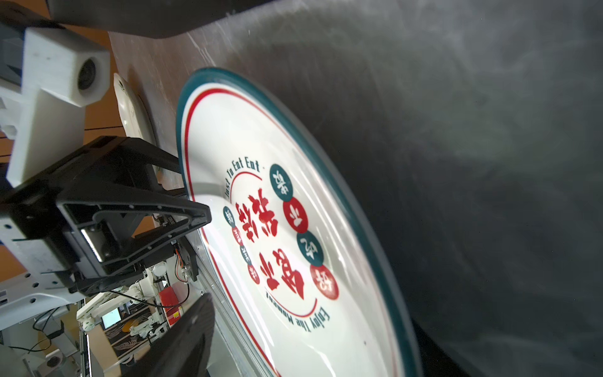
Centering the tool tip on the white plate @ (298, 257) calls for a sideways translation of 1 mm right.
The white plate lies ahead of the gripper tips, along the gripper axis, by 28 mm.
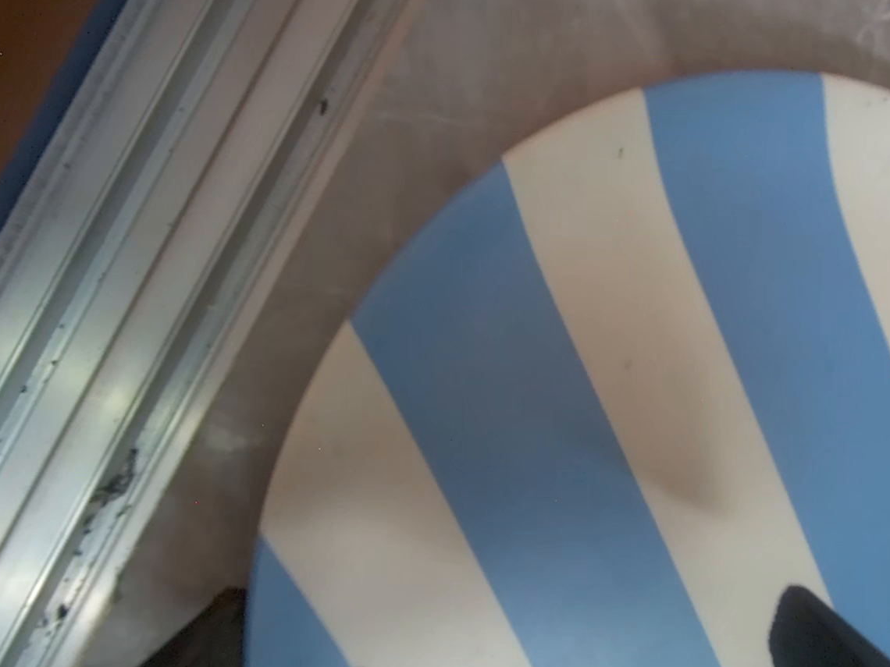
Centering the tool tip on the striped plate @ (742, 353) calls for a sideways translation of 45 mm right.
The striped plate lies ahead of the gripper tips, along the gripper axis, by 30 mm.
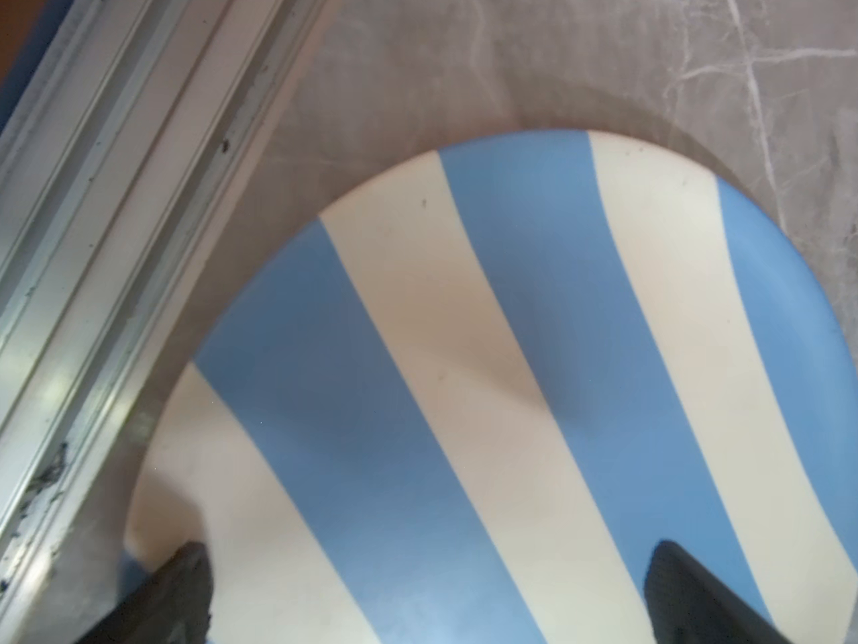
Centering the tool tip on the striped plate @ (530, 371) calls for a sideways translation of 24 mm right.
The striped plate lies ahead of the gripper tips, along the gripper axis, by 33 mm.
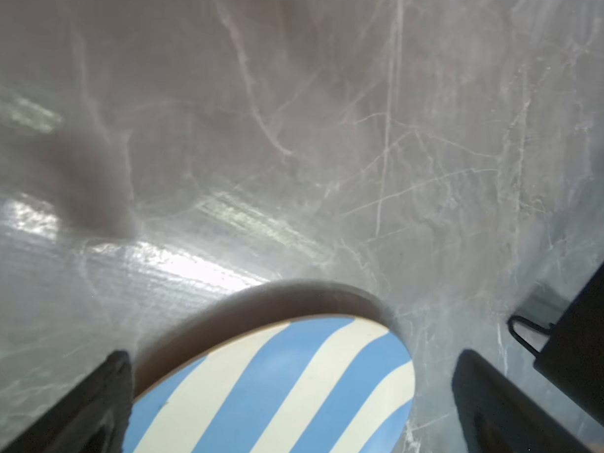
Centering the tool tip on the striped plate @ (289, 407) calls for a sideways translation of 4 mm left.
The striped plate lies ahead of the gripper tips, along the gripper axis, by 48 mm.
